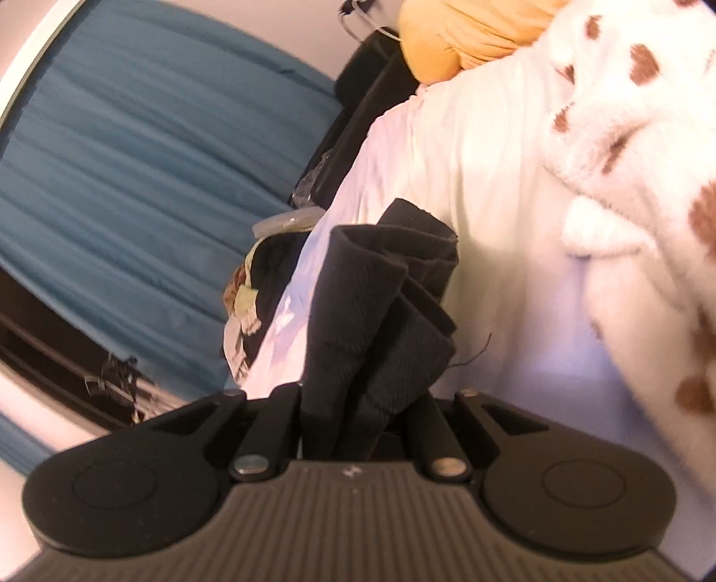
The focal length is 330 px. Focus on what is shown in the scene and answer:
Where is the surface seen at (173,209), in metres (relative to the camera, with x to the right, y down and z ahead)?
(-0.836, -0.381, 1.380)

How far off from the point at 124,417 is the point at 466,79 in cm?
225.7

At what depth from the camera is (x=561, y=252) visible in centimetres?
14.8

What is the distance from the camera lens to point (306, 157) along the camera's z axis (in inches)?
61.63

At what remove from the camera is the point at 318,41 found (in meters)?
1.20

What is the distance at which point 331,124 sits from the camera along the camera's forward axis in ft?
5.18

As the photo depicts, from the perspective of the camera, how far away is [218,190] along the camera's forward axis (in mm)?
1436

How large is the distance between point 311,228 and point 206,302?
688 millimetres

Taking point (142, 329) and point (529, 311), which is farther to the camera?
point (142, 329)

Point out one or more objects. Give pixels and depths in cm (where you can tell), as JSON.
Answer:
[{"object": "white bed sheet", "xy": [492, 179], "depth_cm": 23.0}, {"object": "dark garment", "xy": [381, 305]}]

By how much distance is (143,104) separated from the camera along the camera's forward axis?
3.972ft

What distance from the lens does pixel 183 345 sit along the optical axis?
147.8 centimetres

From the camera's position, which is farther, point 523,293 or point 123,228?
point 123,228

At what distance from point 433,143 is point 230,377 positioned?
146.5cm

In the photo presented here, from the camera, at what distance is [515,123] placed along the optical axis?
232 millimetres

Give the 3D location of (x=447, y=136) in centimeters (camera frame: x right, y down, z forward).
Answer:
(10.6, -17.0, 33.2)

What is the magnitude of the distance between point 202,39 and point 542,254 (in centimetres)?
188.1

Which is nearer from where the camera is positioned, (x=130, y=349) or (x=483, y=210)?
(x=483, y=210)
